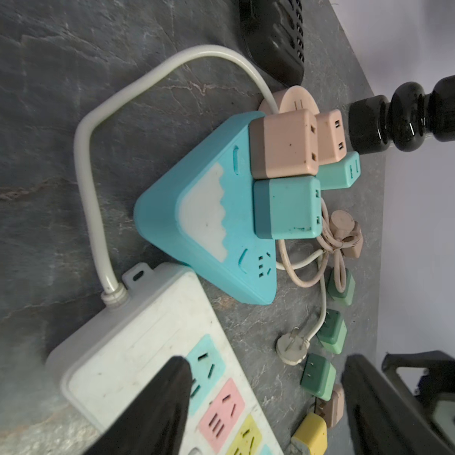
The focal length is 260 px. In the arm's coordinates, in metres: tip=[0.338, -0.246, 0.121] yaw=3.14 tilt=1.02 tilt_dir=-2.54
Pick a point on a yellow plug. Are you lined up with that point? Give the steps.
Yellow plug: at (309, 433)
Where the gripper would land, going straight down: (156, 327)
Error right in the picture ≈ 0.207 m
Error up in the picture ≈ -0.177 m
Picture right, in the arm's axes = (cos(yaw), sin(yaw)) = (cos(3.14), sin(3.14)) = (-1.000, 0.002)
Picture up, in the arm's axes = (-sin(yaw), cos(yaw)) = (-0.002, -1.000)
Move = error right × picture right + error up × picture up = 0.207 × (-1.000, 0.002) + (-0.177) × (-0.002, -1.000) = (-0.207, 0.177) m
New position = tip + move = (0.338, -0.246) + (-0.207, 0.177) = (0.131, -0.069) m
Distance to move = √((-0.207)² + 0.177²) = 0.272 m
Lined up (within 0.02 m)? 0.272 ≥ 0.02, so no
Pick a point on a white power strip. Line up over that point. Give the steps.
White power strip: at (104, 364)
Where the gripper would land, going straight down: (156, 327)
Error right in the picture ≈ -0.025 m
Error up in the picture ≈ -0.010 m
Picture right, in the arm's axes = (cos(yaw), sin(yaw)) = (cos(3.14), sin(3.14)) = (-1.000, 0.002)
Picture up, in the arm's axes = (-sin(yaw), cos(yaw)) = (-0.002, -1.000)
Move = error right × picture right + error up × picture up = -0.025 × (-1.000, 0.002) + (-0.010) × (-0.002, -1.000) = (0.025, 0.010) m
New position = tip + move = (0.338, -0.246) + (0.025, 0.010) = (0.363, -0.236) m
Distance to move = √(0.025² + 0.010²) = 0.027 m
Lined up before moving (within 0.02 m)? 0.027 ≥ 0.02, so no
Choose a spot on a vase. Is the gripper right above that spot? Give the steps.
Vase: at (445, 112)
Where the gripper would land, going straight down: (156, 327)
Error right in the picture ≈ 0.374 m
Error up in the picture ≈ 0.212 m
Picture right, in the arm's axes = (cos(yaw), sin(yaw)) = (cos(3.14), sin(3.14)) = (-1.000, 0.002)
Picture up, in the arm's axes = (-sin(yaw), cos(yaw)) = (-0.002, -1.000)
Move = error right × picture right + error up × picture up = 0.374 × (-1.000, 0.002) + 0.212 × (-0.002, -1.000) = (-0.374, -0.211) m
New position = tip + move = (0.338, -0.246) + (-0.374, -0.211) = (-0.036, -0.457) m
Distance to move = √((-0.374)² + (-0.211)²) = 0.429 m
Lined up (within 0.02 m)? 0.429 ≥ 0.02, so no
